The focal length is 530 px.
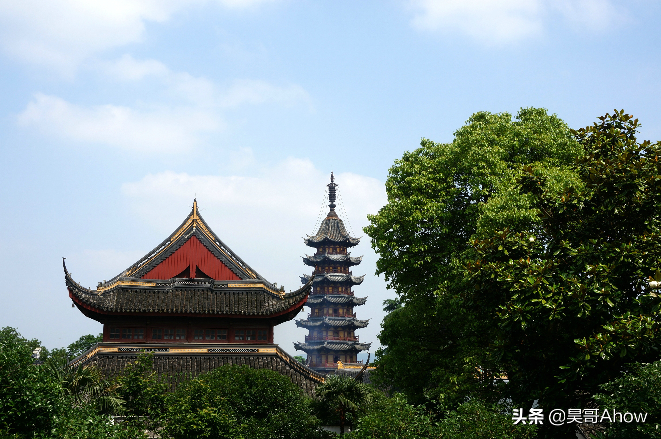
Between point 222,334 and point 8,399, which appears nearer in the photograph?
point 8,399

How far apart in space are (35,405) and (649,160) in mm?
12551

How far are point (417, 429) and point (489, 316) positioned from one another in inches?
221

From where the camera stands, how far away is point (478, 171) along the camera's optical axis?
712 inches

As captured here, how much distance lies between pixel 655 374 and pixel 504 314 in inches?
118

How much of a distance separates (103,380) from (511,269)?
11.6 m

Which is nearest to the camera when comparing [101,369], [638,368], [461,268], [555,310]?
[638,368]

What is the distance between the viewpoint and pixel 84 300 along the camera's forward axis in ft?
66.5

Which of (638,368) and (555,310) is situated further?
(555,310)

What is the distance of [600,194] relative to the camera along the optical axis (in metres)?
11.1

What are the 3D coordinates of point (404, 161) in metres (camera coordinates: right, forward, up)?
(2.94, 21.03, 2.32)

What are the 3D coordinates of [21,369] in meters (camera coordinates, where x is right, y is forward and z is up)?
(-5.26, 8.97, -2.56)

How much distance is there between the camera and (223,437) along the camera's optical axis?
42.5 feet

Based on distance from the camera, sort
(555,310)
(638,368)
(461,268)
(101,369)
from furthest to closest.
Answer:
(101,369) > (461,268) > (555,310) > (638,368)

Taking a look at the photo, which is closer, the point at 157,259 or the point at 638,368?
the point at 638,368

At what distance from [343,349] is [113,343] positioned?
33723mm

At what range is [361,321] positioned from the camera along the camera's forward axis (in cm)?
5394

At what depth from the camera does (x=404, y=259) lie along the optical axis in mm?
18562

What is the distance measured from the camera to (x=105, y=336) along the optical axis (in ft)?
69.1

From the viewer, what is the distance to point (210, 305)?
21.3 meters

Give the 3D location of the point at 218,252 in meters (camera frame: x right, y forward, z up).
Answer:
(-4.95, 23.19, -1.44)

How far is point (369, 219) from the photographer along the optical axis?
20.0 meters

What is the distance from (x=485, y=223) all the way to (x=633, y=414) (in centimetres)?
874
